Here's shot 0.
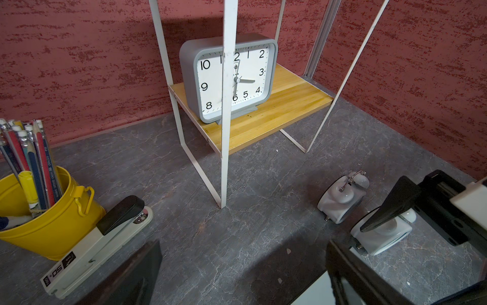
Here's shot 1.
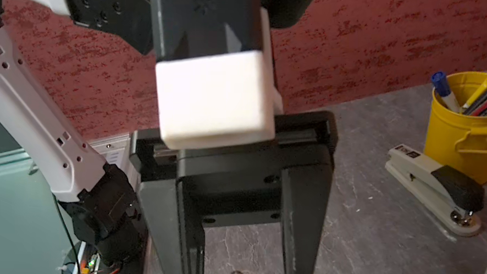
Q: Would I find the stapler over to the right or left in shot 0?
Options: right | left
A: left
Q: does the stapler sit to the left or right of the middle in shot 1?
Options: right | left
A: right
